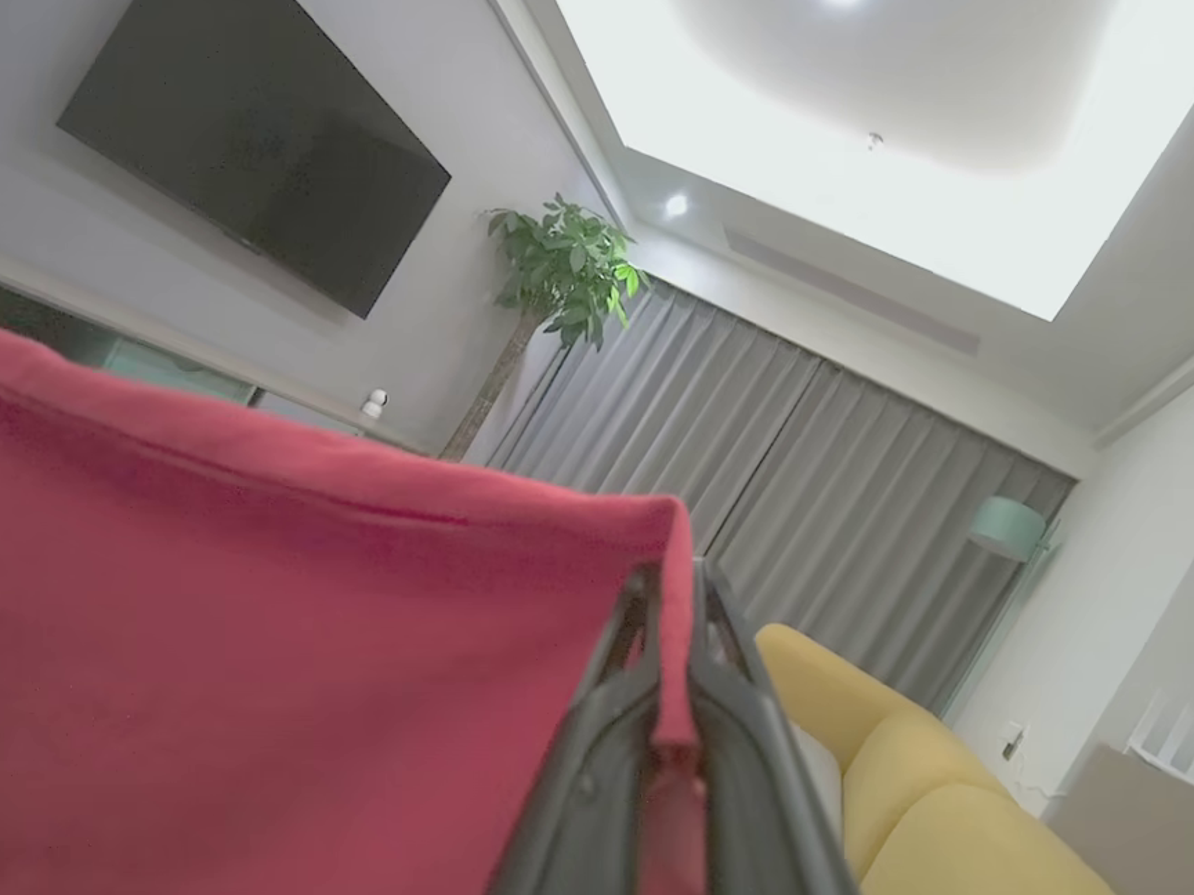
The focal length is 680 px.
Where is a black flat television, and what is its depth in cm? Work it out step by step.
Position in the image: (253, 195)
Edges: (118, 22), (428, 220)
Size in pixels = sqrt((428 - 118)**2 + (220 - 22)**2) = 368 px
Real size ~ 120.6 cm
Distance from the camera = focal length * real size / size in pixels = 680 * 120.6 / 368 = 222.8 cm
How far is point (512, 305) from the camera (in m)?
3.628
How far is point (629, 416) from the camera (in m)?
4.187
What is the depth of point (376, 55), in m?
2.380
